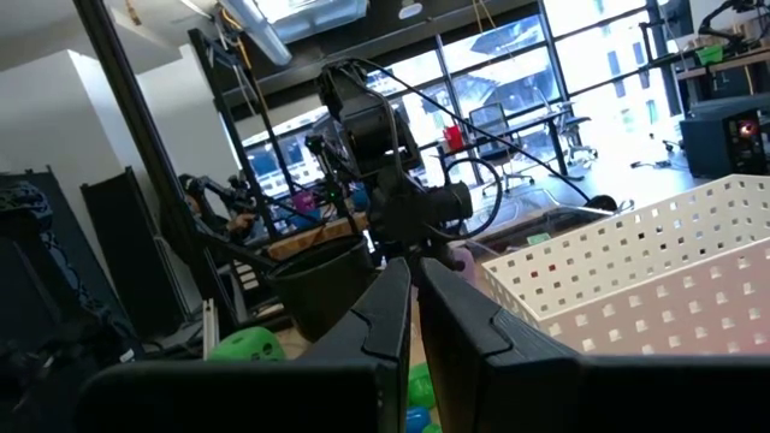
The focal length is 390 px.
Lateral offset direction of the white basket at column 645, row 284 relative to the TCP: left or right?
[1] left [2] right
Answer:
2
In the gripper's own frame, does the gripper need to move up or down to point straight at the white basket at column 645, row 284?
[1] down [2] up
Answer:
1
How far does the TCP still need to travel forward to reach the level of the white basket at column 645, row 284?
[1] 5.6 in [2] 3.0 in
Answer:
1
